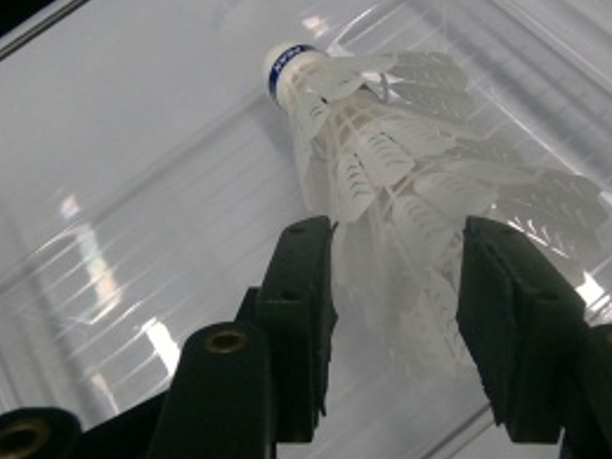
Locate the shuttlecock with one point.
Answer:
(412, 190)

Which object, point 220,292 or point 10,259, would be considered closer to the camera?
point 220,292

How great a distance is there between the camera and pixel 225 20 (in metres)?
0.25

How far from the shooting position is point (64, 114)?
0.25m

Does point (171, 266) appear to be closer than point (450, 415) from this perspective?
No

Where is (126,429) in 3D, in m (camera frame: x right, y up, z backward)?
(-0.023, -0.026, -0.067)

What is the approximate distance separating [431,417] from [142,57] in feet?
0.68

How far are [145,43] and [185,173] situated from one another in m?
0.08

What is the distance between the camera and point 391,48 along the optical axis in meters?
0.22

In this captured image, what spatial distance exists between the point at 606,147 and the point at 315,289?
151mm

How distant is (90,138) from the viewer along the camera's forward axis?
0.24 m

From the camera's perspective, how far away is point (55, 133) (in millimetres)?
250

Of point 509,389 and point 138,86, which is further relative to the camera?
point 138,86

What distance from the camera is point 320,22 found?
23.5 centimetres

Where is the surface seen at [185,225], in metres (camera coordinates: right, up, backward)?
(-0.048, 0.001, -0.211)

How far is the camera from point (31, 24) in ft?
0.94

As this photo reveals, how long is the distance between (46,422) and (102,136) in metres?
0.20

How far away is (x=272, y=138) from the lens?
21.7 cm
